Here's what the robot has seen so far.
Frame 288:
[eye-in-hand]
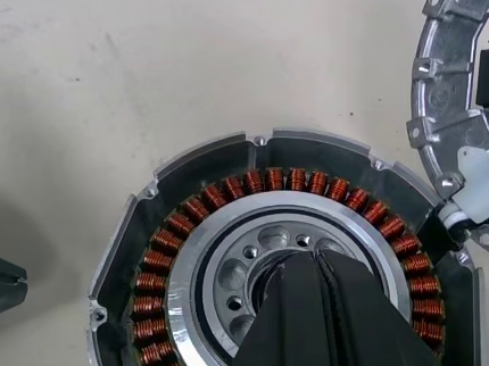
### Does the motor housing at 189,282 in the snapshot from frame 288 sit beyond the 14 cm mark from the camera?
nope

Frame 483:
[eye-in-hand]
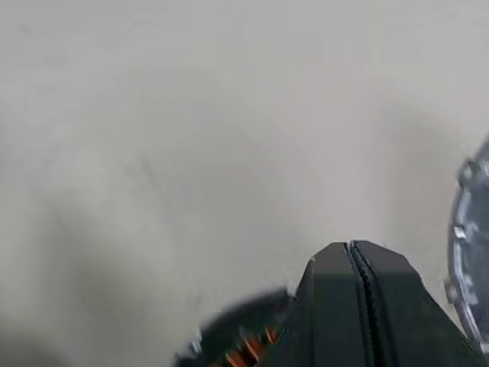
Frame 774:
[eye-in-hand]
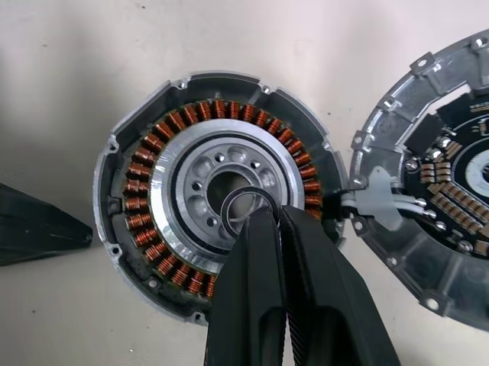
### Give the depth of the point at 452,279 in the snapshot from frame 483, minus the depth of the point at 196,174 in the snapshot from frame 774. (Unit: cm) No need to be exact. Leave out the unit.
3

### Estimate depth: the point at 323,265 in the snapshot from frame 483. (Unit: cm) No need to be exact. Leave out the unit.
8

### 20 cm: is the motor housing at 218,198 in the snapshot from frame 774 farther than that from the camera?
nope

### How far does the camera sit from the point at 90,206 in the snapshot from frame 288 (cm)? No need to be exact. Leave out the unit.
15

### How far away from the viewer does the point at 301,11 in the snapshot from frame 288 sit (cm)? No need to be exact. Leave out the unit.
20

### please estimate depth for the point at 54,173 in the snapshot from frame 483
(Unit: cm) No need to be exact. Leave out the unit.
20

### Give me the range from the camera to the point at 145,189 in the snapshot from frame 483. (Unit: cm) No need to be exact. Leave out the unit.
20

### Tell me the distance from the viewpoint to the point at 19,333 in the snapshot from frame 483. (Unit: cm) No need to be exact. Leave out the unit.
16

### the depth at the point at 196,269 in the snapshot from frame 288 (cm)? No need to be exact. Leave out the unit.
11

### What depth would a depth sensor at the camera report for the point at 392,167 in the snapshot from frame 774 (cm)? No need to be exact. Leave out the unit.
11

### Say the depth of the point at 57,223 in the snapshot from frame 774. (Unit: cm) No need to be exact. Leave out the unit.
11

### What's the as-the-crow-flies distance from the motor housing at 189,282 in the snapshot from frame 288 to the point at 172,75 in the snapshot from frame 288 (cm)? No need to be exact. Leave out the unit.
9

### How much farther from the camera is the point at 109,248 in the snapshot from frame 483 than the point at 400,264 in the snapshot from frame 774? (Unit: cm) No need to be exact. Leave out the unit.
7

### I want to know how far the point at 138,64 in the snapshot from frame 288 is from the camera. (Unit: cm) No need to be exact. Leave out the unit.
18

